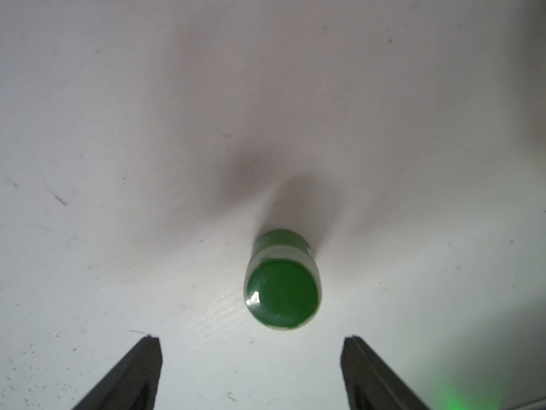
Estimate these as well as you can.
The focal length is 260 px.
**Question:** For this image, determine the depth of the white table at pixel (40, 134). I need it in cm. A rough figure will do. Write numbers in words.
**Answer:** Thirteen centimetres.

**Question:** Not the pixel distance, the real one: how far is the spot at pixel (228, 393) from the white table at pixel (40, 134)? I need it in cm. A rough figure will do. Write numbers in words.
**Answer:** Eighteen centimetres.

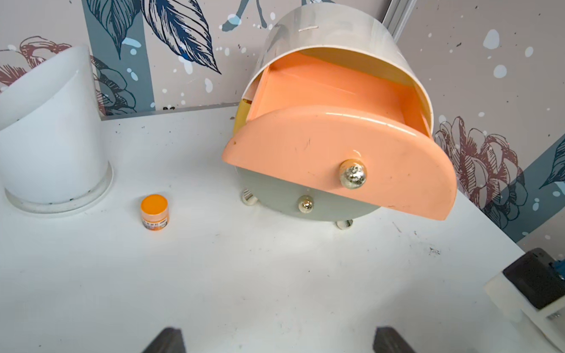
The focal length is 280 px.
**Question:** For this image, determine the depth of the white cup at pixel (47, 140). I need it in cm. A rough figure will do. Write numbers in words.
**Answer:** Twenty-eight centimetres.

**Question:** Not the pixel distance, the real one: how far is the spot at pixel (132, 81) from the white cup at pixel (47, 140)? I need it in cm. A rough figure will do. Write numbers in words.
**Answer:** Twenty-eight centimetres.

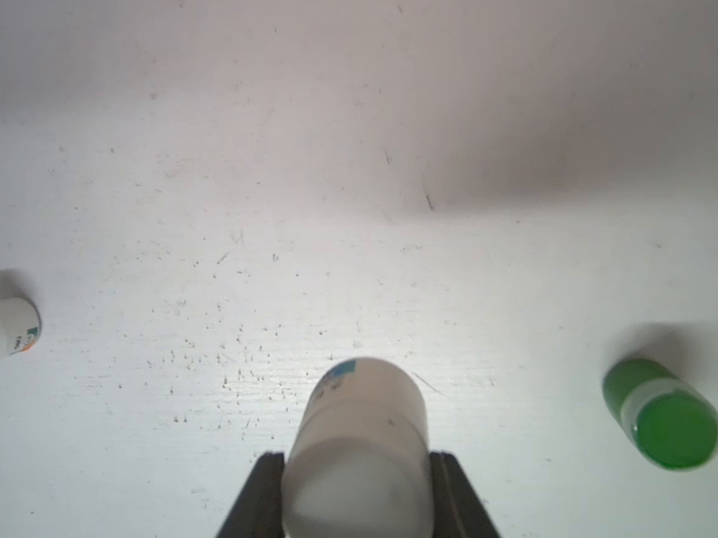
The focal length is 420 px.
**Question:** For this image, determine the depth of the white paint can at pixel (362, 423). I need it in cm. A rough figure will do. Write numbers in words.
**Answer:** Eight centimetres.

**Question:** Not the pixel distance, the real one: how far is the spot at pixel (205, 29) from the white paint can at pixel (362, 423)? I need it in cm. A rough figure will do. Write numbers in words.
**Answer:** Twenty-two centimetres.

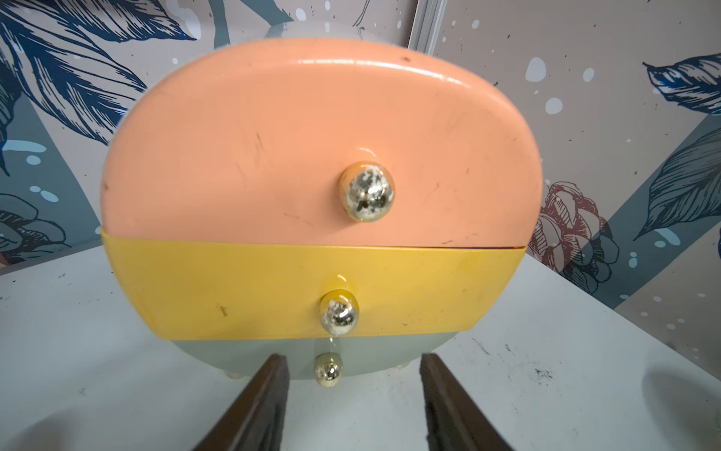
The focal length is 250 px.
**Question:** For this image, determine the depth of the bench at pixel (77, 331). I need it in cm. A rough figure will do. Write numbers in words.
**Answer:** Twenty-four centimetres.

**Question:** Not the pixel distance, the real one: how far is the bench at pixel (77, 331) from the spot at pixel (363, 304)? I need it in cm. A rough figure will do. Write numbers in words.
**Answer:** Twenty-nine centimetres.

